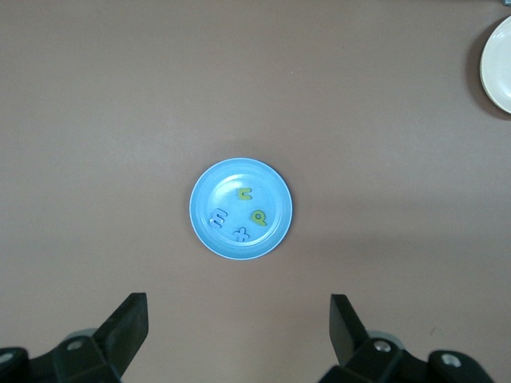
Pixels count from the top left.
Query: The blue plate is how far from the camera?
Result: approx. 61.8 cm
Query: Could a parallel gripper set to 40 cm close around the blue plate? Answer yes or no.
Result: yes
